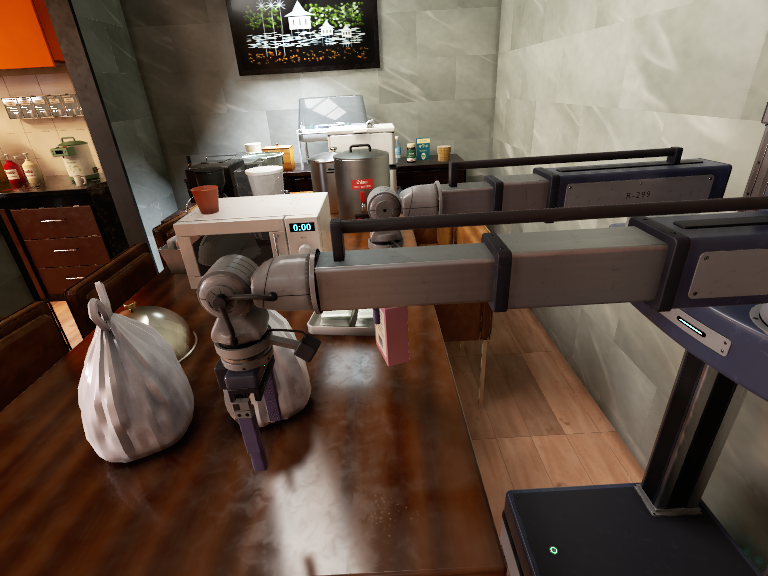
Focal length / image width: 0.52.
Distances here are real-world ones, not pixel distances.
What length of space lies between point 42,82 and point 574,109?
375.8 cm

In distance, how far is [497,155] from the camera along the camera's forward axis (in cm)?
327.0

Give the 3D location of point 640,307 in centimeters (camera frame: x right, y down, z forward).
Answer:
(47.0, 3.6, 75.0)

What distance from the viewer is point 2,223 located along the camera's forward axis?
189.2 cm

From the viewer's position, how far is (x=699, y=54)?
1.203 metres

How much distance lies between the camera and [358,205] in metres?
1.948

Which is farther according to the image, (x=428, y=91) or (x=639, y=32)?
(x=428, y=91)

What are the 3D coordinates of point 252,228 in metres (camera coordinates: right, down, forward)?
(-0.438, -0.198, 1.362)

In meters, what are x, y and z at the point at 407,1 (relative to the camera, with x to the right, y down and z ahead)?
(0.169, -2.059, 2.940)

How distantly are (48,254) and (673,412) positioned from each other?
12.554ft

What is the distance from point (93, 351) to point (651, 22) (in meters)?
1.886

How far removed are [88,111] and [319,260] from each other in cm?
306.2

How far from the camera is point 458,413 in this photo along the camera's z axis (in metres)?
0.863

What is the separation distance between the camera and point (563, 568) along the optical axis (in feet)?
3.428

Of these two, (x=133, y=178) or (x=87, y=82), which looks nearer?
(x=87, y=82)

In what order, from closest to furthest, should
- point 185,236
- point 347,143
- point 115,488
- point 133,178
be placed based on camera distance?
point 115,488
point 185,236
point 347,143
point 133,178

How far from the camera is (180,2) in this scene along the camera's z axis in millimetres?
2910

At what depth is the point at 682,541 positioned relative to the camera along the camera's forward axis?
1089 mm

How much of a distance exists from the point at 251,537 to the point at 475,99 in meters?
3.336

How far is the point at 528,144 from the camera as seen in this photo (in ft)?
8.503

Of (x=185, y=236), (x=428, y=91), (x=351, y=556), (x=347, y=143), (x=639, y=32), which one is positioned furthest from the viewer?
(x=428, y=91)

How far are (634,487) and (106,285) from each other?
1.876m

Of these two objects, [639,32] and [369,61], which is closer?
[639,32]
